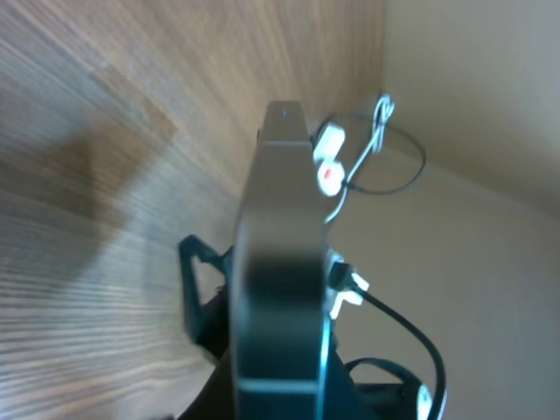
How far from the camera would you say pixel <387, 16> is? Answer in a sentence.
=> It's roughly 0.611 metres from the lens.
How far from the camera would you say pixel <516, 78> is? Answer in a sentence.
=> It's roughly 0.590 metres from the lens.
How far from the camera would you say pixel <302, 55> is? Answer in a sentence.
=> It's roughly 0.422 metres from the lens.
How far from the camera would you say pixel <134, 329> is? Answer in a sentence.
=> It's roughly 0.375 metres from the lens.
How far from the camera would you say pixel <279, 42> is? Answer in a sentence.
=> It's roughly 0.367 metres from the lens.
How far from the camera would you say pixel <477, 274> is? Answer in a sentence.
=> It's roughly 0.890 metres from the lens.
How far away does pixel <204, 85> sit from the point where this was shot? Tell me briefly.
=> Estimated at 0.299 metres.
